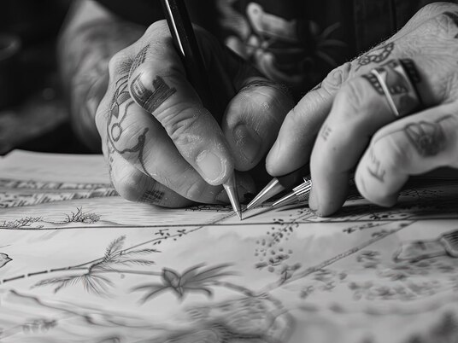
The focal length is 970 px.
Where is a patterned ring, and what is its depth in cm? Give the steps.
Pixel: (397, 86)
Endpoints: (386, 62), (411, 113)
Span in the image = sqrt((411 - 386)^2 + (113 - 62)^2) = 57 px
Real span ≈ 2.3 cm
Depth = focal length * real span / span in the image = 970 * 2.3 / 57 = 39.1 cm
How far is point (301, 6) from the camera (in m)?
0.58
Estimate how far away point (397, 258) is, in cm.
38.2
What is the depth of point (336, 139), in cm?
39.8
